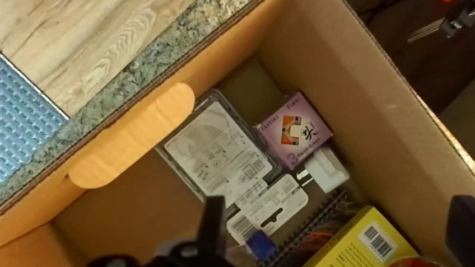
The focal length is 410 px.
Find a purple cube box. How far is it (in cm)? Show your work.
Position in the image: (294, 131)
Edge pixels: (272, 149), (316, 112)
Size in the image = sqrt((316 - 272)^2 + (149 - 112)^2) = 57 px
Physical size ≈ 6.3 cm
Distance from the camera = focal length * physical size / size in the image = 410 * 6.3 / 57 = 45.3 cm
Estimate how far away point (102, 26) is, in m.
1.25
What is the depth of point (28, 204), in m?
0.25
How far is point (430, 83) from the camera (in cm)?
142.6
